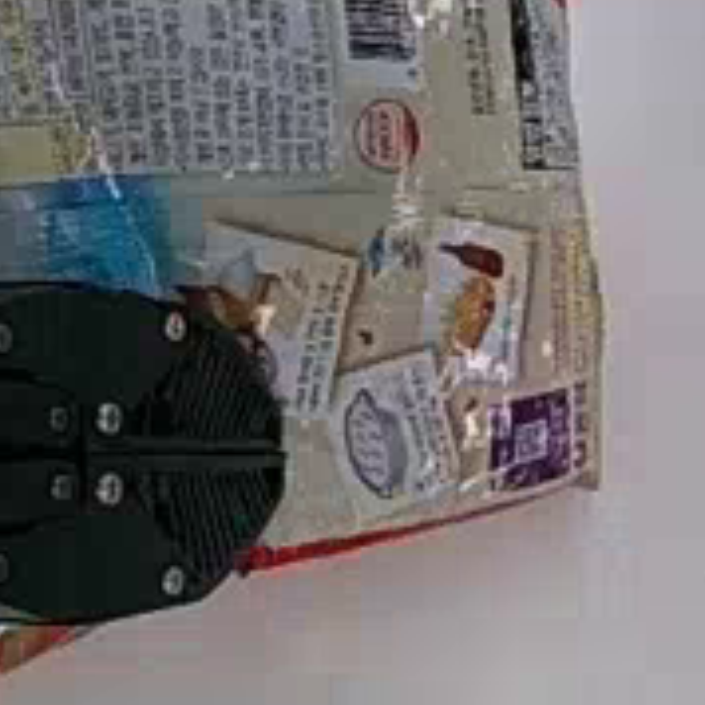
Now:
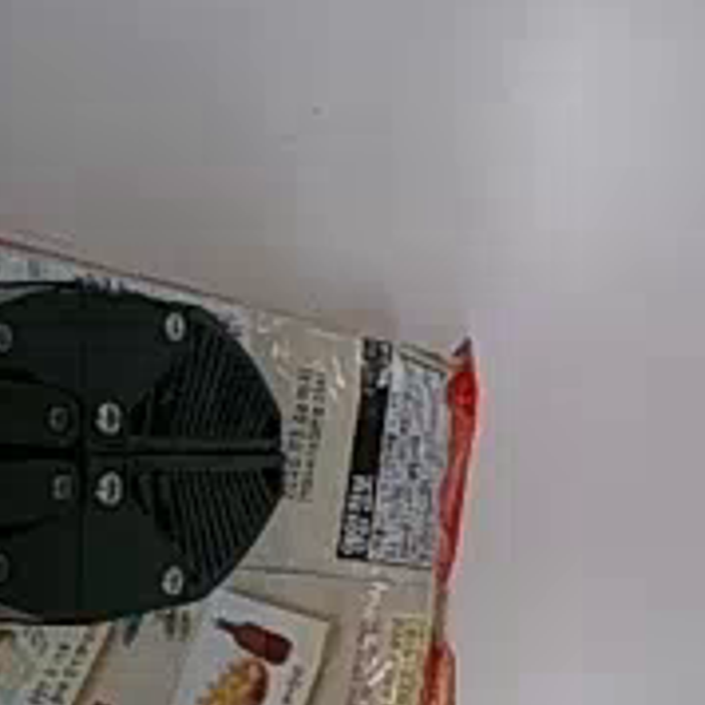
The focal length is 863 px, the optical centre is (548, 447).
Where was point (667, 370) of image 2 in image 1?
[672, 136]
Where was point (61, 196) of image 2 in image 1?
out of view
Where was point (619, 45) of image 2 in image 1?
out of view
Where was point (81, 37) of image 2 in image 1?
out of view
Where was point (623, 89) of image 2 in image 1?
out of view
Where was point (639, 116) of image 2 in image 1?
out of view
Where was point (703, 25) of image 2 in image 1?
out of view
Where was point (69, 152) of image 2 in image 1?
out of view
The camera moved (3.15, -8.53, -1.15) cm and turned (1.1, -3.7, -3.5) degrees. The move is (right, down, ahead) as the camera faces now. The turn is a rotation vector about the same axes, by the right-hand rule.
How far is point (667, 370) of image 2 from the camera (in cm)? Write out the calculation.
Match in image 1: (672, 136)
Lens distortion: small
Without the rotation = (672, 136) rotated by (-1.1, 3.7, 3.5) degrees = (747, 161)
Disparity in y = 161 − 370 = -209 px
Pixels from centre = 161 − 447 = -286 px
Depth = (focal length × move down − pixels from centre × move ahead) ÷ disparity = (863 × (-8.53) − (-286) × (-1.15)) ÷ (-209) = (-7361.39 − 328.9) ÷ (-209) = -7690.29 ÷ (-209) = 36.8 cm
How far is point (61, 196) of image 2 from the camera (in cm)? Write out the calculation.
Match in image 1: out of view, so can't triangulate
Estimated depth ≈ 23.2 cm
